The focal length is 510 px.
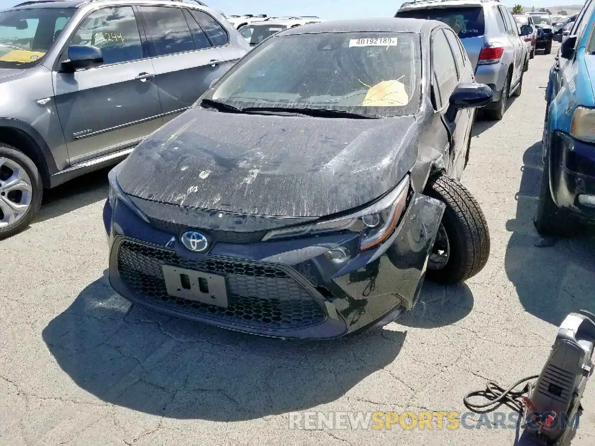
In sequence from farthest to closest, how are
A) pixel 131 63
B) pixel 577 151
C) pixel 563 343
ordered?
1. pixel 131 63
2. pixel 577 151
3. pixel 563 343

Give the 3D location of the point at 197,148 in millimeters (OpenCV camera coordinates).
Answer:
(-540, -404, 2723)

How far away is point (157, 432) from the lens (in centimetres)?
215

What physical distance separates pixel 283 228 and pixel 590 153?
2022mm

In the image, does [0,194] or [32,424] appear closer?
[32,424]

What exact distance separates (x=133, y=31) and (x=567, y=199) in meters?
4.12

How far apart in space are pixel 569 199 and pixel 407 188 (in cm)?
134

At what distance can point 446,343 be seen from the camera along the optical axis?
267cm

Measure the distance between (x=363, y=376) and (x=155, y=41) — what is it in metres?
4.10

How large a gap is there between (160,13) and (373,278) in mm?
4181

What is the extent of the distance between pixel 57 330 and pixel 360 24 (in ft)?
9.33

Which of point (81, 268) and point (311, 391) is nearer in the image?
point (311, 391)

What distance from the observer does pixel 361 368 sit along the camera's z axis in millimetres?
2506

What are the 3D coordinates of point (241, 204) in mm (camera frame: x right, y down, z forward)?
(-255, -82, 2285)

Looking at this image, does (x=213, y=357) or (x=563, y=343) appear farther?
(x=213, y=357)

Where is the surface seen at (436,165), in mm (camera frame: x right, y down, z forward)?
(829, -340, 3008)

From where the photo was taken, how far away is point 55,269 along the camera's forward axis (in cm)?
349

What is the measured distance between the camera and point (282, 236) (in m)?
2.22

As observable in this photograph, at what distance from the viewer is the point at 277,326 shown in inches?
94.2

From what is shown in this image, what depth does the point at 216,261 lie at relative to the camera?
2.29m

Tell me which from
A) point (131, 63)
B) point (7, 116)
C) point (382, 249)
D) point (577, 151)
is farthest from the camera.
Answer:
point (131, 63)

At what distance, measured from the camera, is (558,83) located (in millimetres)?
4305

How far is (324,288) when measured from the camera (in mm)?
2234
